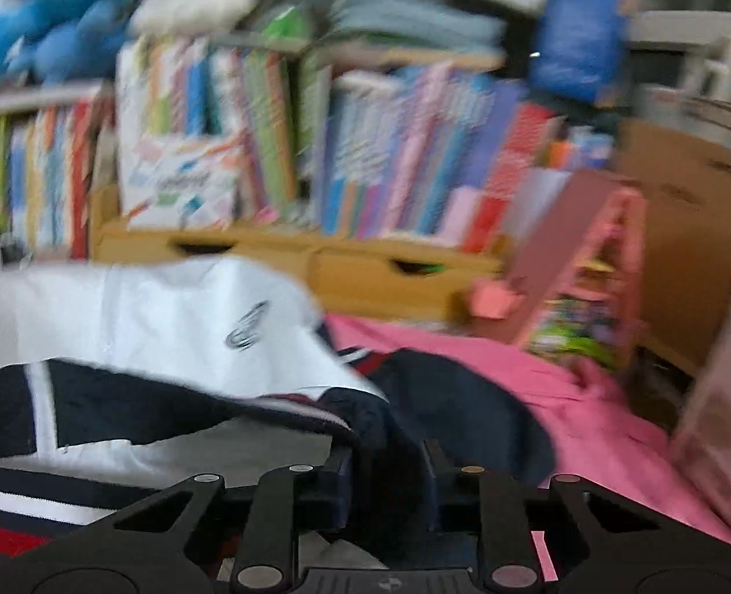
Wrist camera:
What's the camera's distance to the spot at column 551, row 274? Answer in a sentence.
The depth at the spot at column 551, row 274 is 0.403 m.
Given 0.17 m, is the spot at column 153, row 117 nearer the camera than that?
no
How far into the scene is the spot at column 62, row 116, counting from the camera? Answer in a sentence.
The distance between the lens and the spot at column 62, row 116 is 0.357 m.
Which has the larger distance to the camera, the spot at column 475, row 201 or the spot at column 219, row 371? Answer in a sentence.
For the spot at column 475, row 201 versus the spot at column 219, row 371, the deeper object is the spot at column 475, row 201.
